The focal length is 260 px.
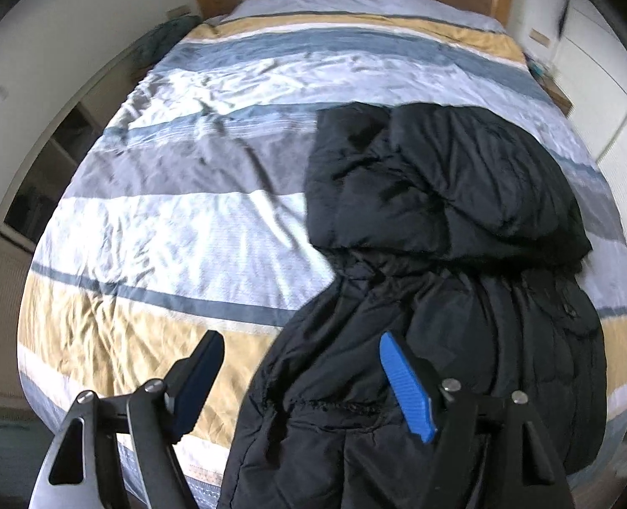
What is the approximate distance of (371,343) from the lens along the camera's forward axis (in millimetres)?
249

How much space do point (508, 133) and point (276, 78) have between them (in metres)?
0.565

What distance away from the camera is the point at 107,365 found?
29.7 centimetres

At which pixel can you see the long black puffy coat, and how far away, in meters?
(445, 233), 0.261 meters

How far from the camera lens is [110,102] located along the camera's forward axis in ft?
3.262

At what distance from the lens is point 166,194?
1.361 feet

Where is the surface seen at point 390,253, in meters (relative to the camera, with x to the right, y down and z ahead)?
(0.086, -0.001, 0.280)

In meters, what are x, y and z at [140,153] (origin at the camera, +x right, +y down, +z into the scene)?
(-0.404, -0.245, 0.480)

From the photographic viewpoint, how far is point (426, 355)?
228mm

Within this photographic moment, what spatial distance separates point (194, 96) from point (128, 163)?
0.265 m

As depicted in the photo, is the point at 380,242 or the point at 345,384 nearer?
the point at 345,384

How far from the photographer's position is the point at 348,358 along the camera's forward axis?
246 millimetres

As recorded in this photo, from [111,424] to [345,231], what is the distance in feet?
0.870

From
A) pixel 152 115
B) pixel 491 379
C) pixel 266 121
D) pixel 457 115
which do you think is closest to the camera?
pixel 491 379

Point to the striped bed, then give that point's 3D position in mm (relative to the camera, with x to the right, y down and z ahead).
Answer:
(171, 233), at (-232, -36, 381)

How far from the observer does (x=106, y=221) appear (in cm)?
40.0

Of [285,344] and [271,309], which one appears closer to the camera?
[285,344]

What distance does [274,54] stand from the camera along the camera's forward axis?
25.25 inches

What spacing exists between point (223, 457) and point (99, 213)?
515 mm
